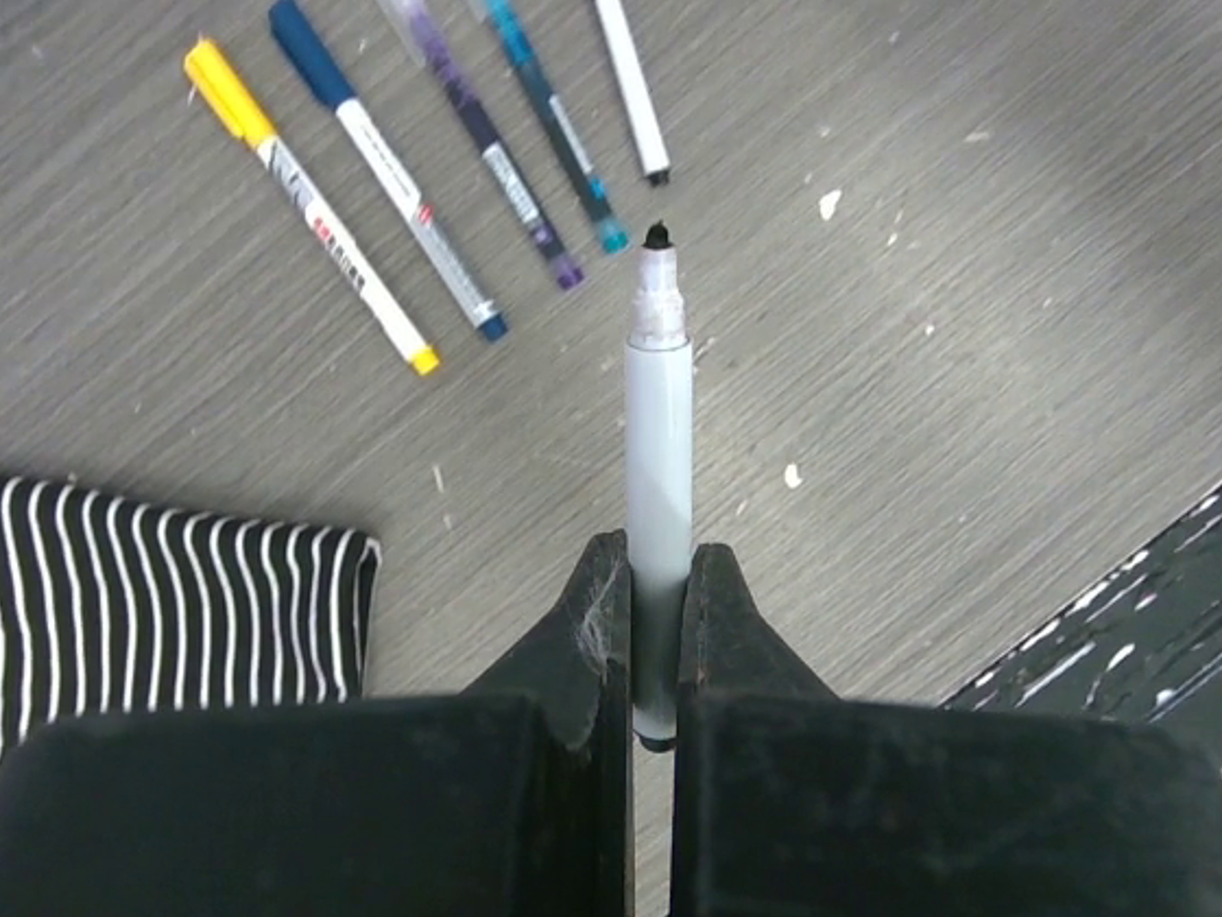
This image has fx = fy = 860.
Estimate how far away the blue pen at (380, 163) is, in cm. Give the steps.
True span ≈ 14.0 cm
Endpoints: (275, 5), (496, 338)
Span in the image = √((496 − 275)² + (338 − 5)²) = 400 px
Distance = focal length × true span / span in the image = 860 × 14.0 / 400 = 30.1 cm
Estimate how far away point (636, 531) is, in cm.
12.2
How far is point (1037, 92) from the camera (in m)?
0.331
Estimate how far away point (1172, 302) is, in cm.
34.3
